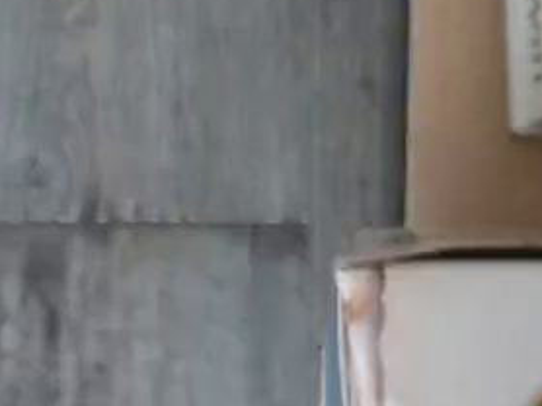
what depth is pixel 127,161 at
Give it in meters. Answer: Close to 0.431 meters.
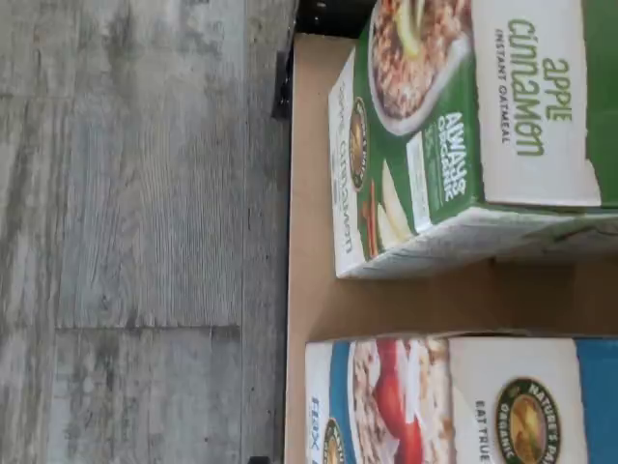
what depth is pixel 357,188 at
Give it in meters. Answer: Close to 0.309 meters.
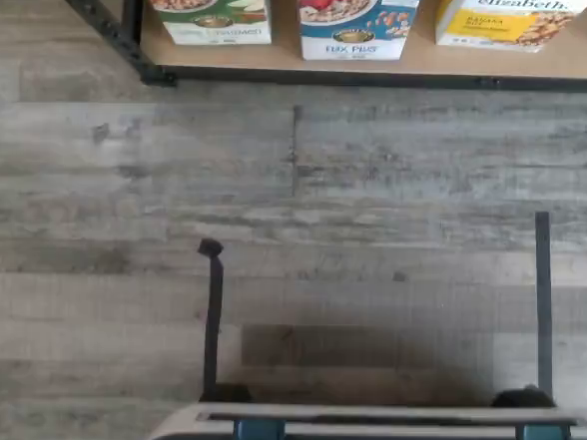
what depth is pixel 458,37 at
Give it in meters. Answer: Close to 0.742 meters.
